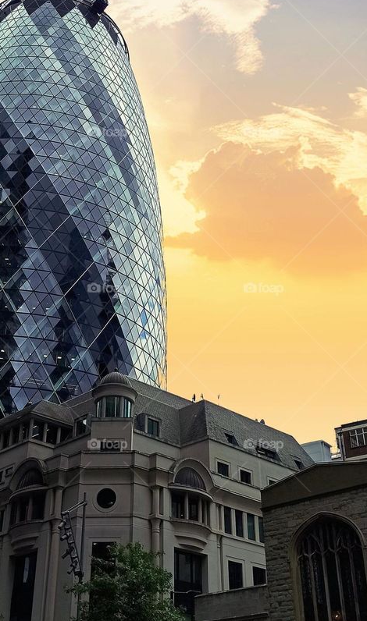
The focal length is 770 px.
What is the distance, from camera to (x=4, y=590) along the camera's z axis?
170 feet

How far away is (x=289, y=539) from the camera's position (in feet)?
116

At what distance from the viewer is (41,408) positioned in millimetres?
59655

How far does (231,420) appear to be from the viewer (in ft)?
212

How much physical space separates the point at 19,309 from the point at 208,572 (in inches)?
1473

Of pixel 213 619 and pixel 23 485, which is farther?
pixel 23 485

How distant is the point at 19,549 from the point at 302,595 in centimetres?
2342

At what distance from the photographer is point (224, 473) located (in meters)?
58.0

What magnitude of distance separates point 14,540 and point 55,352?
29.9 meters

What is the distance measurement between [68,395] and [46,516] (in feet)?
94.2

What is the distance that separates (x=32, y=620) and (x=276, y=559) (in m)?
19.6

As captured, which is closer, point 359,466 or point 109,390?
point 359,466

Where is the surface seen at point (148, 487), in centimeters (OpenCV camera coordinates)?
(-224, 1124, 5068)

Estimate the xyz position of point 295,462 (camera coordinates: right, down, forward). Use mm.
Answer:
(9780, 13182, 69379)

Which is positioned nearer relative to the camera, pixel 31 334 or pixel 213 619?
pixel 213 619

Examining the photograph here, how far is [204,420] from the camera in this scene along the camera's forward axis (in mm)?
60131

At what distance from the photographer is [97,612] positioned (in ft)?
99.5

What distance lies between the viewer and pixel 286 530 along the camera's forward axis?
35.8m

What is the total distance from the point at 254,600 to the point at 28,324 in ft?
157

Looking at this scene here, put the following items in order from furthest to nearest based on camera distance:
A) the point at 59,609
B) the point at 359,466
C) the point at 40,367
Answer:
the point at 40,367
the point at 59,609
the point at 359,466

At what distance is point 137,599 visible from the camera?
30296mm

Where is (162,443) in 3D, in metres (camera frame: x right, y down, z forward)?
(-1.48, 9.35, 55.83)

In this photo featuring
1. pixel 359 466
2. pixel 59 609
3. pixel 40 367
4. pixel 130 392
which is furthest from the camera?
pixel 40 367
